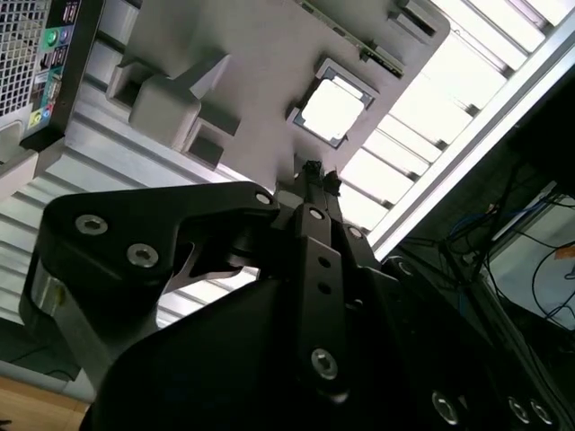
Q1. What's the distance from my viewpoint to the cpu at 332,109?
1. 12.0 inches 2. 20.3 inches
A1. 1

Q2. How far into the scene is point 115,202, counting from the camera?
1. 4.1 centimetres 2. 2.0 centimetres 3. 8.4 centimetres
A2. 3

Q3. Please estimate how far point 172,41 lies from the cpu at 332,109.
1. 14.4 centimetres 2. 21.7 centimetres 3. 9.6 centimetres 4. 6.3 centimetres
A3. 1

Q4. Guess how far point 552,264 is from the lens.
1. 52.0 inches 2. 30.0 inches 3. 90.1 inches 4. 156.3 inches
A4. 1

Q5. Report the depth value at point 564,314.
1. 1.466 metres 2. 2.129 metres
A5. 1

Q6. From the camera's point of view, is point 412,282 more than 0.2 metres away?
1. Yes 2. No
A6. 2

